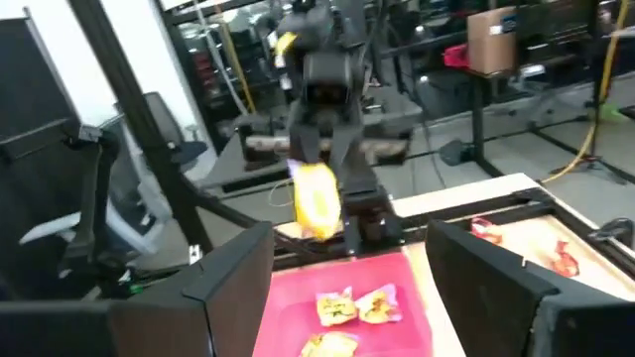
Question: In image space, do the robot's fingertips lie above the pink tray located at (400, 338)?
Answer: yes

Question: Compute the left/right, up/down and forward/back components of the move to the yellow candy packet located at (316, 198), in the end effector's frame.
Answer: 1.7 cm left / 5.4 cm down / 14.8 cm forward

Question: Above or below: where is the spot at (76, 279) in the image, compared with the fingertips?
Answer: below

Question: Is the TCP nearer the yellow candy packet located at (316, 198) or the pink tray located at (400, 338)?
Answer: yellow candy packet

